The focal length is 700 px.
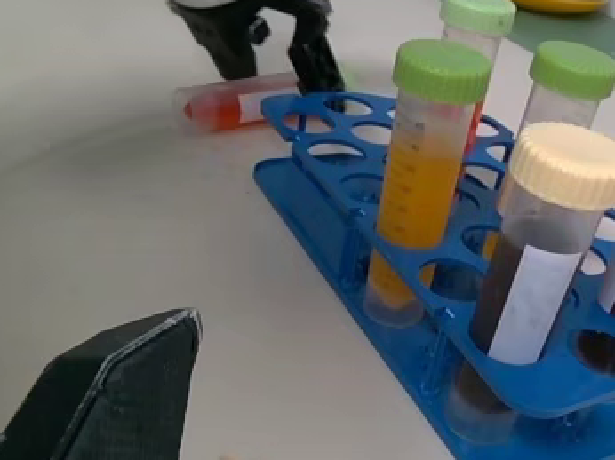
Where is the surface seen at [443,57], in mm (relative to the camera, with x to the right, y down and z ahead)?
(49, -61, 253)

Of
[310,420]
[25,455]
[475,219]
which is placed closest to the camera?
[25,455]

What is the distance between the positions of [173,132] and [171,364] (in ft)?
1.181

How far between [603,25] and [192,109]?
1.808 ft

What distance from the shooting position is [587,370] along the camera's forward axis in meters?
0.232

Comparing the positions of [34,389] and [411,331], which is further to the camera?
[411,331]

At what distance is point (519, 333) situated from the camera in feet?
0.730

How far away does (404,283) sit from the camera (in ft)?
0.928

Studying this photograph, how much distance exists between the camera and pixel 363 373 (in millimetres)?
276

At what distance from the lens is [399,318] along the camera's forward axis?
291 mm

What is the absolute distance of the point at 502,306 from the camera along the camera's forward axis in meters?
0.222

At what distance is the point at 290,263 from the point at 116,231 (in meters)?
0.082

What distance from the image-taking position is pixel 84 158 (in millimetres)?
395

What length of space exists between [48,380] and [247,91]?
0.380m

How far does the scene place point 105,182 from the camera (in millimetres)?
377

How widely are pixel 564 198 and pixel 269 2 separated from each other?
10.31 inches

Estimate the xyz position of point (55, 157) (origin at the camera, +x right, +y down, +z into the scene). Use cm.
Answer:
(-13.2, -3.8, 39.2)

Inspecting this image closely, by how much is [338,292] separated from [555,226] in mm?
131

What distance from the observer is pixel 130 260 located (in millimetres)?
322

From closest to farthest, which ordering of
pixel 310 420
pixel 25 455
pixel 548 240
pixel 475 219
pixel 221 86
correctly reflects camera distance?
pixel 25 455 < pixel 548 240 < pixel 310 420 < pixel 475 219 < pixel 221 86

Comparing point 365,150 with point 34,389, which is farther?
point 365,150

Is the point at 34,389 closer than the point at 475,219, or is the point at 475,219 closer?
the point at 34,389

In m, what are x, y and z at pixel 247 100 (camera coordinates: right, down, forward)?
(-0.035, -0.078, 0.440)
